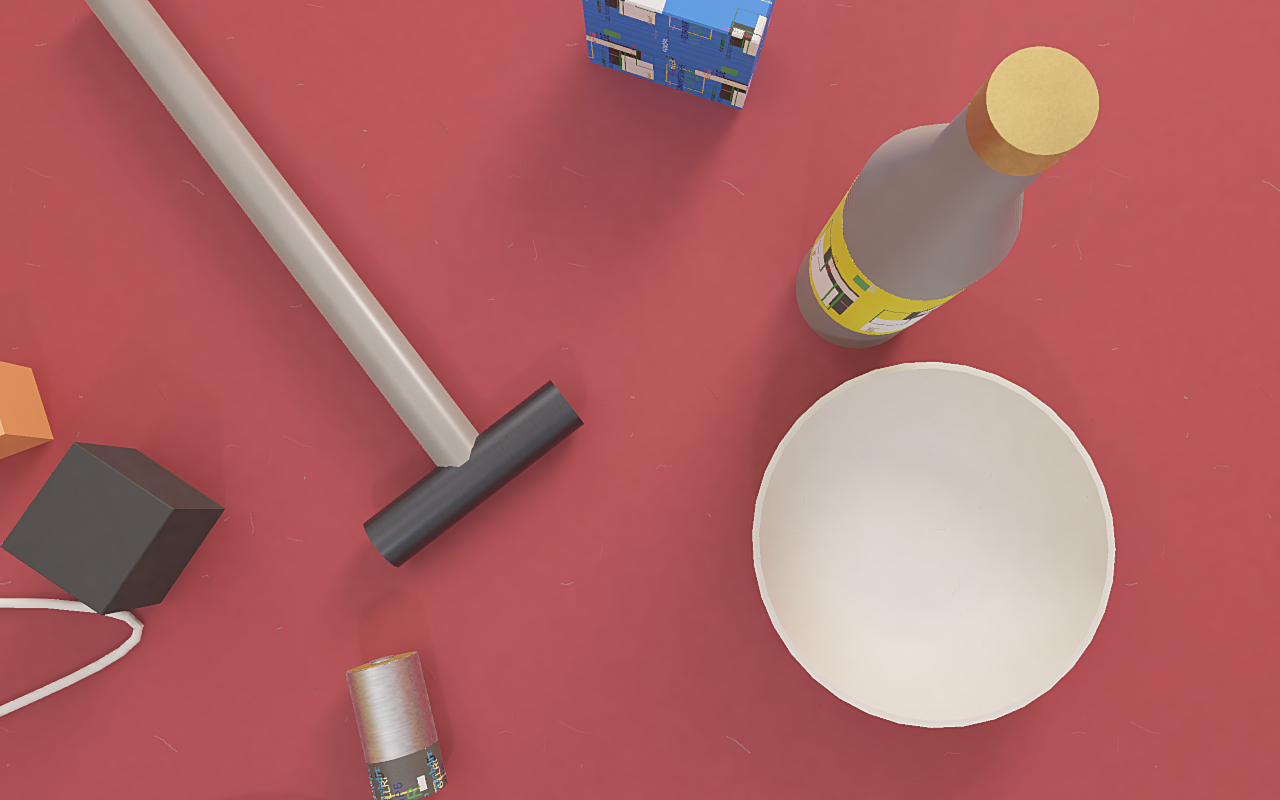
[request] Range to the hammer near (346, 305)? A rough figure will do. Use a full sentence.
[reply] The hammer near (346, 305) sits 18 in from the camera.
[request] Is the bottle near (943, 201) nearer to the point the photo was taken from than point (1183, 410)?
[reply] Yes.
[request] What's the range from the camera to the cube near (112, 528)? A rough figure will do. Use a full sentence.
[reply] The camera sees the cube near (112, 528) at a depth of 17 in.
